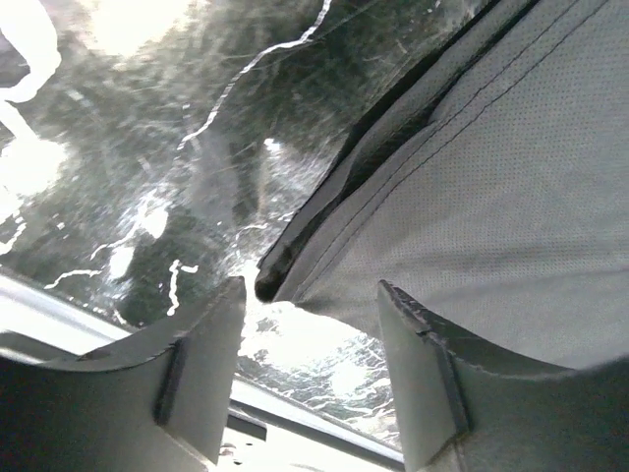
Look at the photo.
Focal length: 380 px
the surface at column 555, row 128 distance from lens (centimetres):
12.4
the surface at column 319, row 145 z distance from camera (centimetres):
12.9
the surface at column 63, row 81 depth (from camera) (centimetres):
11.4
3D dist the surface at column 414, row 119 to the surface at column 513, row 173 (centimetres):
4.4
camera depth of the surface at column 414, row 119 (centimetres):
12.2
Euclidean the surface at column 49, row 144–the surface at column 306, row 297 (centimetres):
12.0
